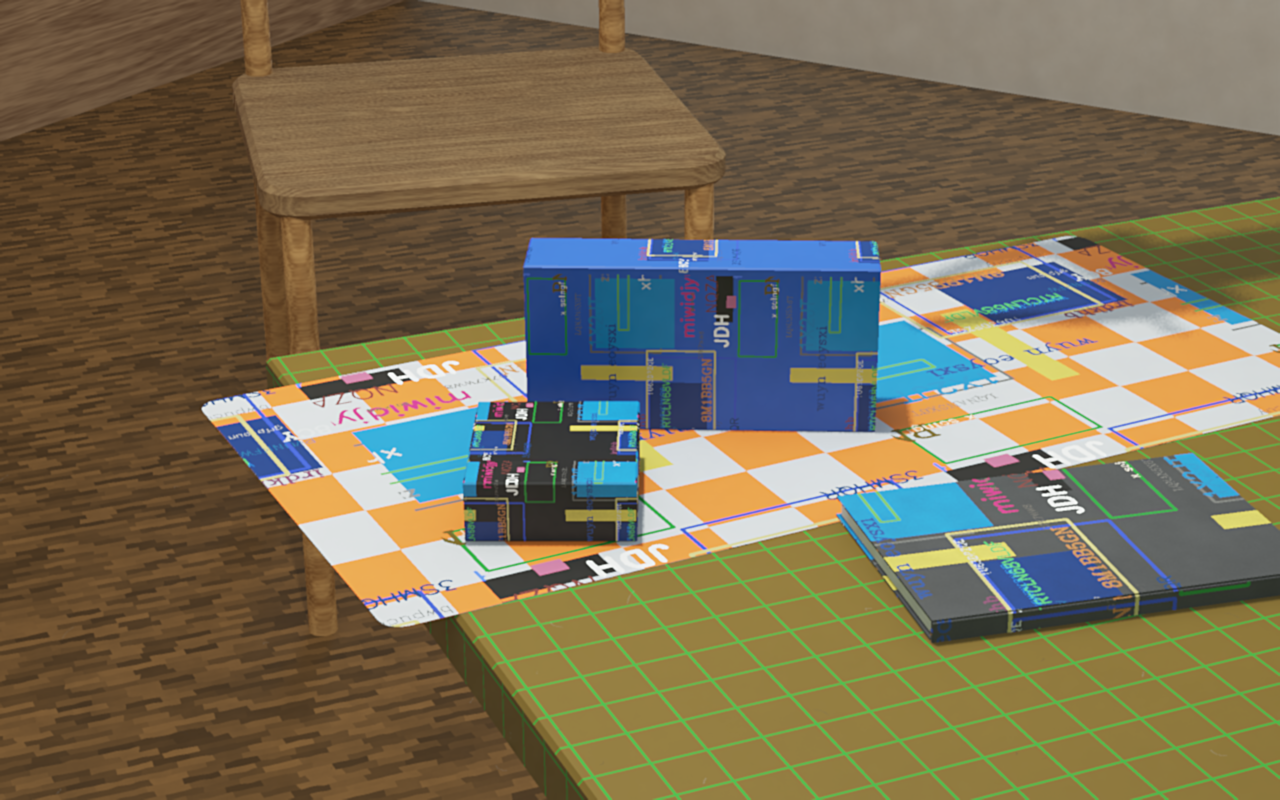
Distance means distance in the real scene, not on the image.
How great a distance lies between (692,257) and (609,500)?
0.501ft

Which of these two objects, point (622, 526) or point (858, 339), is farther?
point (858, 339)

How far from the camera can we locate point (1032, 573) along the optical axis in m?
0.990

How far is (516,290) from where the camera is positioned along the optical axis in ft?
10.410

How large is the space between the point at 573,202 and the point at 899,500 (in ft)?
8.149

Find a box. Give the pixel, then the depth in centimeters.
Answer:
(707, 330), 112.8 centimeters

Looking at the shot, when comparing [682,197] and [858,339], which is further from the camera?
[682,197]

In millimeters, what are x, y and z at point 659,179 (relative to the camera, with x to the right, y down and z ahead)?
(18, -205, 2196)

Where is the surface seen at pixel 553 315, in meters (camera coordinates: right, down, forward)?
(-0.041, -0.040, 1.128)

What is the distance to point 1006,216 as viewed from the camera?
11.282 ft

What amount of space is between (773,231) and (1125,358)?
7.108 feet

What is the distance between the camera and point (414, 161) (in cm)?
219.9

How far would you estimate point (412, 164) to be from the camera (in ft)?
7.188

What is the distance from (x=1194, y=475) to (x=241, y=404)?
0.466 meters

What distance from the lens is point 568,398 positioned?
114.5 centimetres

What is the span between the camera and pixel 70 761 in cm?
210.5

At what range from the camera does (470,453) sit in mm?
1057

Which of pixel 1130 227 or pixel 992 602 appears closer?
pixel 992 602
